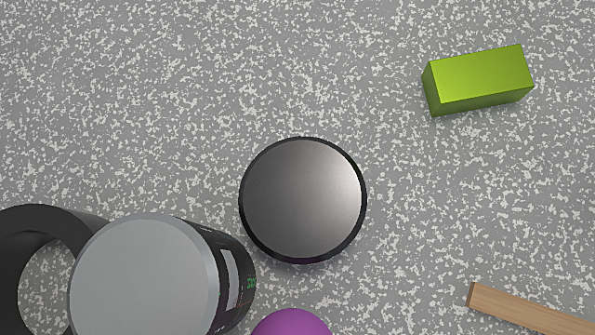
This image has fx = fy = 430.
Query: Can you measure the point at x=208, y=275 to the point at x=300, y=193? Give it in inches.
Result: 3.8
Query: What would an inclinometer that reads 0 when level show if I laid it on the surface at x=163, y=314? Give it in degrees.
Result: 0
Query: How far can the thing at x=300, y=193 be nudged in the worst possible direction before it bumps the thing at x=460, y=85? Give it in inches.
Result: 2.8
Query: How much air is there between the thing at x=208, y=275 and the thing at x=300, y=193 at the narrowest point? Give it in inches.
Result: 0.4
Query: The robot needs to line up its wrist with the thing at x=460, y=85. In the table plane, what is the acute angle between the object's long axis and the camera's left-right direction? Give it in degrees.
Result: 10
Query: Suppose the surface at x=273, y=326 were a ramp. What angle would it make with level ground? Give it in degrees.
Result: 52
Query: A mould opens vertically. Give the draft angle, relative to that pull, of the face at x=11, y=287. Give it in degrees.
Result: 0
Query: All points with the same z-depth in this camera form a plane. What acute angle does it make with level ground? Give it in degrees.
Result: 14
